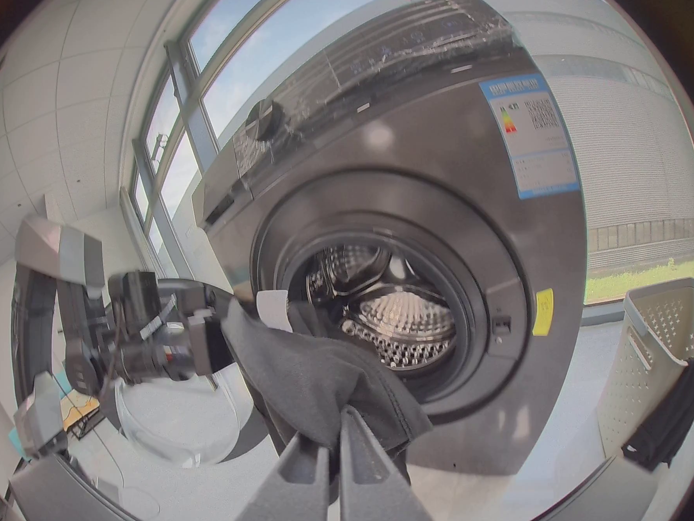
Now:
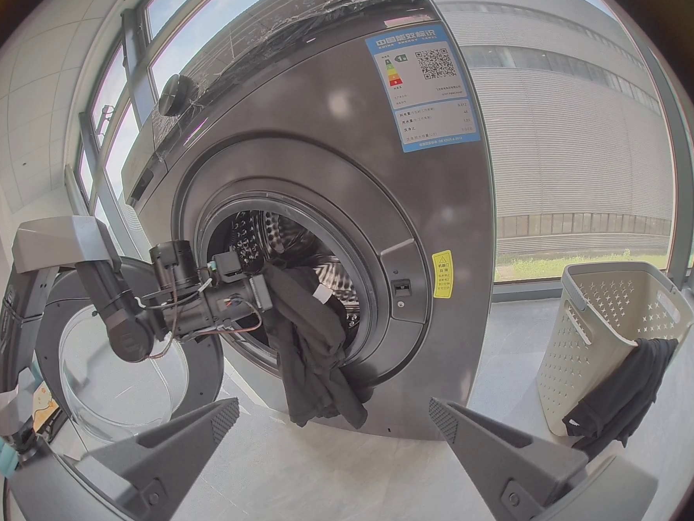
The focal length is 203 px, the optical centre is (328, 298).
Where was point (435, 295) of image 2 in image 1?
[534, 332]
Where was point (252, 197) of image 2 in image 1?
[355, 231]
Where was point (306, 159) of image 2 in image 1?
[421, 197]
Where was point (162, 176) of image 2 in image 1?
[246, 202]
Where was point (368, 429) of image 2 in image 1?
[428, 463]
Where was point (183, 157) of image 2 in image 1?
[274, 184]
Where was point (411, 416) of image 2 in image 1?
[482, 451]
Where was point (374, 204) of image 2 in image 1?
[486, 245]
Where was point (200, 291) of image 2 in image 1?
moved
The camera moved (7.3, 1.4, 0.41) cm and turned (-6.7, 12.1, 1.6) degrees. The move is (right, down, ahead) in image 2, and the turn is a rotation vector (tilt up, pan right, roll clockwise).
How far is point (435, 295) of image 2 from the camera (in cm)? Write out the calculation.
Match in image 1: (534, 332)
Lens distortion: too large to triangulate
Estimated depth ≈ 20.9 cm
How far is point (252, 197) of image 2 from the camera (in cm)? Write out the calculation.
Match in image 1: (355, 231)
Lens distortion: too large to triangulate
Estimated depth ≈ 22.5 cm
